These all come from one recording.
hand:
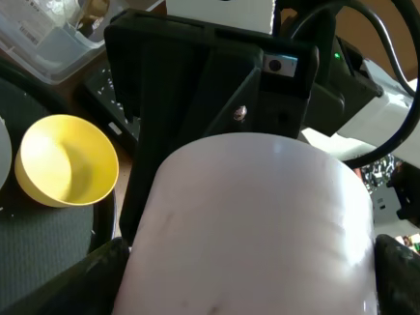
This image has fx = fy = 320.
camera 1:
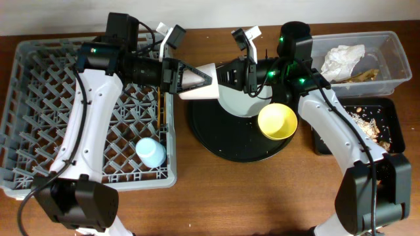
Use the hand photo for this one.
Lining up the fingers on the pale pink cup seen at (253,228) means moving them 0.1 cm to the right and 2.3 cm up.
